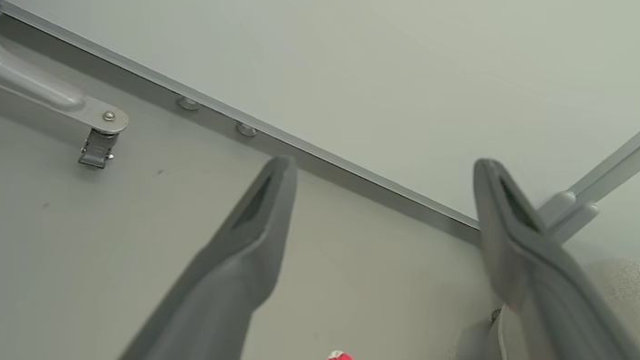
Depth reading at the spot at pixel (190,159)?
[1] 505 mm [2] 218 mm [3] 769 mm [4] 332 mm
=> 3
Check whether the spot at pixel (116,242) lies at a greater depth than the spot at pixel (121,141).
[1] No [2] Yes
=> 1
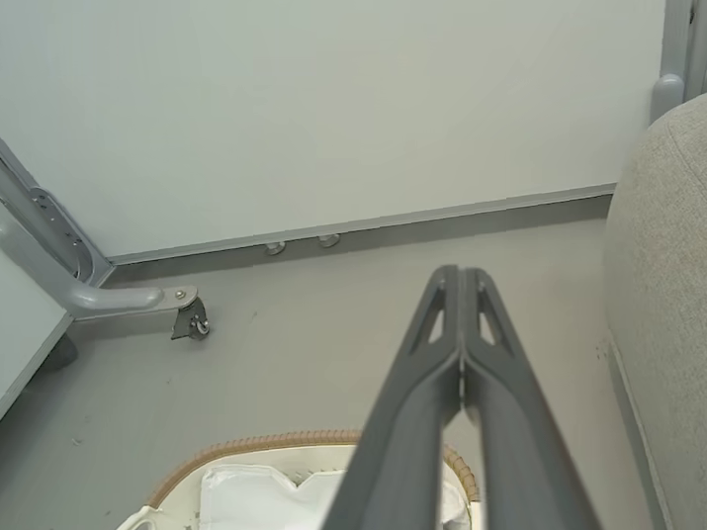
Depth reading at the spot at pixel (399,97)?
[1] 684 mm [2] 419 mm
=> 1
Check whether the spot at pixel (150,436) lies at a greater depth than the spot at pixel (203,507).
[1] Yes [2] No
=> 1
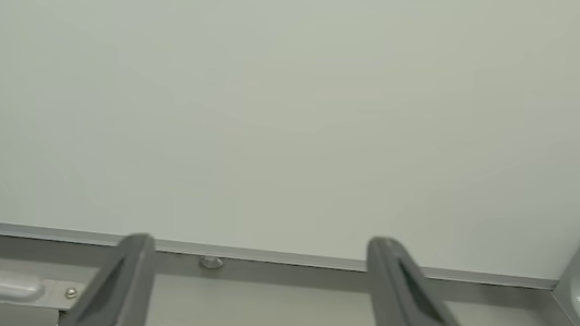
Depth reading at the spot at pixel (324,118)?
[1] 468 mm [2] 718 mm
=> 2
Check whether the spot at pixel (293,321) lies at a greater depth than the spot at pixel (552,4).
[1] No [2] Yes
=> 2
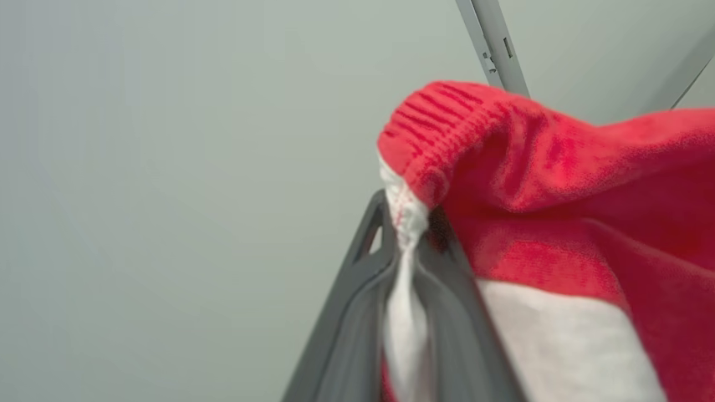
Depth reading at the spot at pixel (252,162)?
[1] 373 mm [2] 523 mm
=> 2
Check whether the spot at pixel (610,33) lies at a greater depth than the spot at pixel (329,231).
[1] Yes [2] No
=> 1
